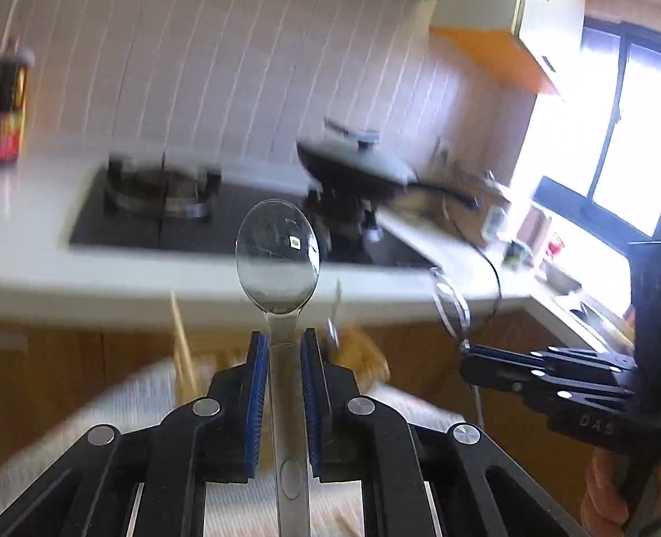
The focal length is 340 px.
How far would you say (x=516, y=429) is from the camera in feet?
2.882

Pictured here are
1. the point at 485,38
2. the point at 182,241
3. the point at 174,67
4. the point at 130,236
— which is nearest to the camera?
the point at 130,236

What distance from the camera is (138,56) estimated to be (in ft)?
2.028

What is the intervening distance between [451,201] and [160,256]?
1.057 m

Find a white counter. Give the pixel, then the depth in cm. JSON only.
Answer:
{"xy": [9, 245], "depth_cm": 28.4}

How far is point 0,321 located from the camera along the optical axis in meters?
0.253

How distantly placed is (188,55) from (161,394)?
78.6 centimetres

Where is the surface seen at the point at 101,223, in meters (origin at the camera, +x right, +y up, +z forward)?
(-0.338, 0.067, 0.419)

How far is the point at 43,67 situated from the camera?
0.492 m

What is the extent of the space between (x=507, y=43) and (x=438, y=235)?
27.14 inches

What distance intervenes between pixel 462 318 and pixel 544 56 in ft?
3.651

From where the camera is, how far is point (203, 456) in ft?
0.204

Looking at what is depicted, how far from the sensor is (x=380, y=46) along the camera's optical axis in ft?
3.005

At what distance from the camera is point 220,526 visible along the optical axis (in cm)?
24.3

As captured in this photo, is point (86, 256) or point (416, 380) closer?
point (86, 256)

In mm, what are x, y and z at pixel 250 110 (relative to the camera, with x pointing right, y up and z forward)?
(-210, 436, 844)

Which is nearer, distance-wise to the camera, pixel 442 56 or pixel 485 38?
pixel 485 38

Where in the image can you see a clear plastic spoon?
[278, 259]

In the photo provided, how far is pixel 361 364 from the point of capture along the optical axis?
0.330m
